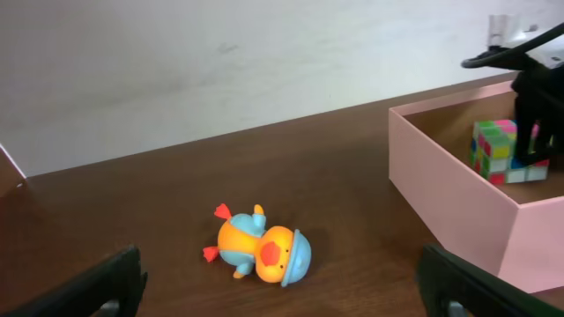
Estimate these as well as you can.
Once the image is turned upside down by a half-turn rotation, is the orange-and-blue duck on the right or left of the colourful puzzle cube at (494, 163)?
Right.

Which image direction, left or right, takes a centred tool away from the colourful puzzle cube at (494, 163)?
Left.

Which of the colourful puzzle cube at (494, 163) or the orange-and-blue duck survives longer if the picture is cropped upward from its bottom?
The colourful puzzle cube.

